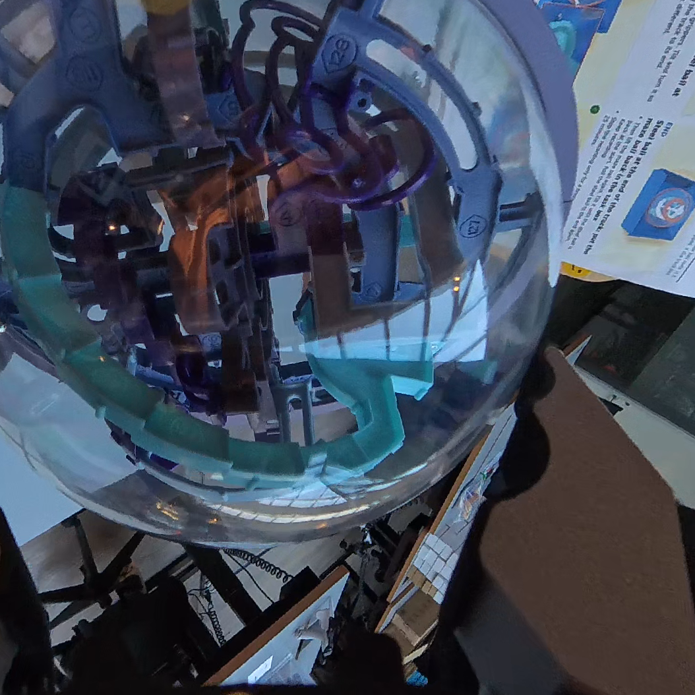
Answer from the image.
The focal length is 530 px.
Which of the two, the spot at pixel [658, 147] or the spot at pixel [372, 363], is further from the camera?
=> spot at pixel [658, 147]
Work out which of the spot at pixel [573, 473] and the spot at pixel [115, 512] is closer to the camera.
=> spot at pixel [573, 473]
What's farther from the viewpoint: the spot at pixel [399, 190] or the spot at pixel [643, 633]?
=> spot at pixel [399, 190]
